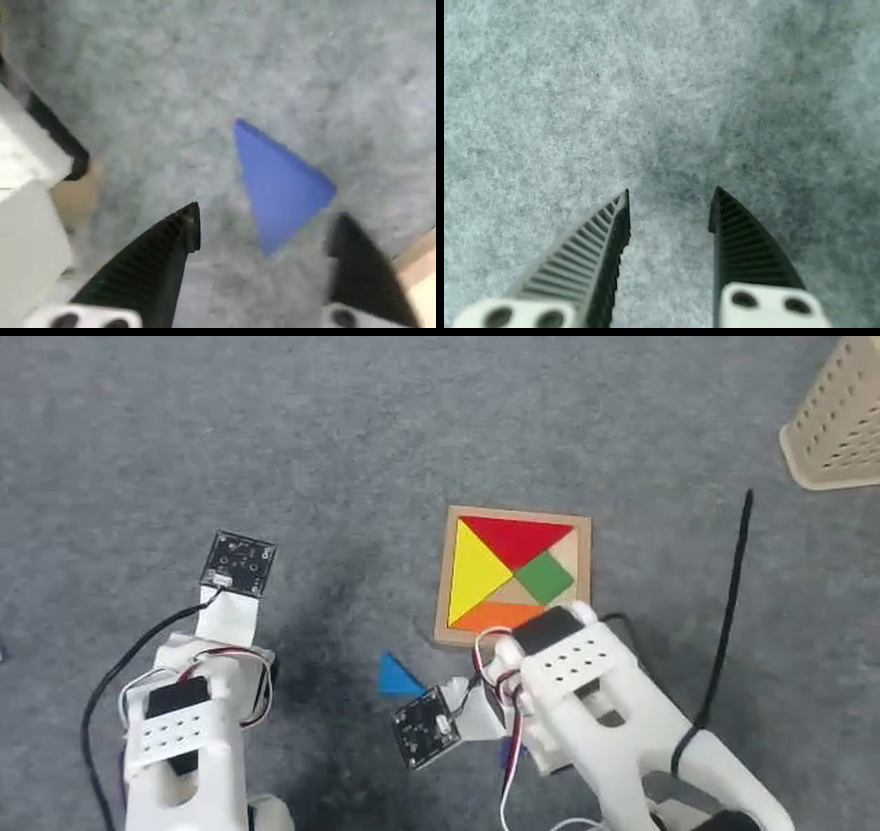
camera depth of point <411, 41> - 108 millimeters
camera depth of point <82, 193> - 173 millimeters
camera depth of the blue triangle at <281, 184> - 142 millimeters
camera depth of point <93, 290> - 81 millimeters
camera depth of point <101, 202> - 173 millimeters
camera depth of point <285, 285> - 169 millimeters
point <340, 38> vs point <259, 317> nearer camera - Point <340, 38>
